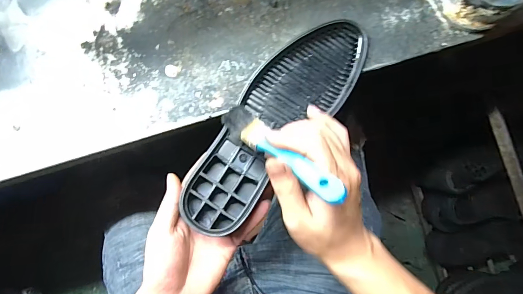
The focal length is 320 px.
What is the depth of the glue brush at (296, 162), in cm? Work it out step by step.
Opposite edges: (226, 113), (344, 203)
True span parallel to the image plane ≈ 13.9 cm
Span in the image = √((344 - 226)² + (203 - 113)²) = 148 px
Depth = focal length × true span / span in the image = 320 × 13.9 / 148 = 30.1 cm
